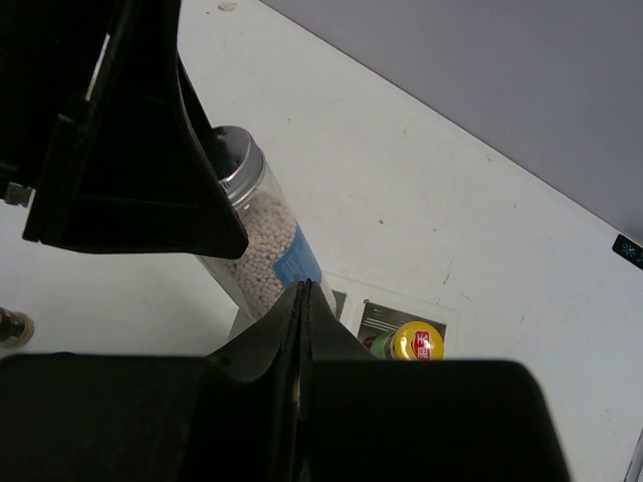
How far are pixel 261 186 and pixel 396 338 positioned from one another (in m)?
0.13

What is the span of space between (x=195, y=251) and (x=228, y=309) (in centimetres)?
30.5

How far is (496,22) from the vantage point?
18.41 inches

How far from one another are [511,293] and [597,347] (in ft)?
0.40

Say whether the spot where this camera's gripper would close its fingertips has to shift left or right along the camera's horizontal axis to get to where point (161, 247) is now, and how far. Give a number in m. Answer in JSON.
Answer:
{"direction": "left", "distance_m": 0.060}

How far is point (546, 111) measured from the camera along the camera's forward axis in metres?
0.51

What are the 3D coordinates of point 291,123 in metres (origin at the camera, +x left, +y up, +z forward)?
(0.044, 0.184, 0.582)

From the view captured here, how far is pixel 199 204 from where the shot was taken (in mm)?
158

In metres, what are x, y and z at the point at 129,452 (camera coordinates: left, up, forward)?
(0.014, -0.015, 0.029)

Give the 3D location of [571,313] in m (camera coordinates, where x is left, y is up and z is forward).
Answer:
(-0.320, -0.086, 0.500)

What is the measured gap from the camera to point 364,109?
1.984 feet

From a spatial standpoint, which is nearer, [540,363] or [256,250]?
[256,250]

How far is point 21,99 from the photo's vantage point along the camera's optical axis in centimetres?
11.8

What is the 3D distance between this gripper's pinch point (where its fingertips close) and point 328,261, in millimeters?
350

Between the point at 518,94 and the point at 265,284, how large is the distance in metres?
0.47

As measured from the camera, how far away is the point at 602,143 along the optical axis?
1.605ft

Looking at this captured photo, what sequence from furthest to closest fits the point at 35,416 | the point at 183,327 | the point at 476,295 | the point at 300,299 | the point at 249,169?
the point at 476,295 > the point at 183,327 > the point at 249,169 > the point at 300,299 > the point at 35,416

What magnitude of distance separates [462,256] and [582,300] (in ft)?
0.54

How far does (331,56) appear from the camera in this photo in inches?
25.34

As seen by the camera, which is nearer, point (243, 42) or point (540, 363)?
point (540, 363)

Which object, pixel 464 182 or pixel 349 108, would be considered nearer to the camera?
pixel 464 182

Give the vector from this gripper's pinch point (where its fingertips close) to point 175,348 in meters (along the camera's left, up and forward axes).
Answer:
(0.159, -0.098, 0.292)

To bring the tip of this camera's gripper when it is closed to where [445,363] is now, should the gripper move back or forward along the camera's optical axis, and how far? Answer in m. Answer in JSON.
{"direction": "back", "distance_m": 0.115}

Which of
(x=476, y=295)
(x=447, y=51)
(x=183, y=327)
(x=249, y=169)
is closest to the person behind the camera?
(x=249, y=169)

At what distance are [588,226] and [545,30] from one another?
275 millimetres

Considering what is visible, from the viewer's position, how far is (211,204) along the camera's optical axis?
16.0 cm

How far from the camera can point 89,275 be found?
46.6 centimetres
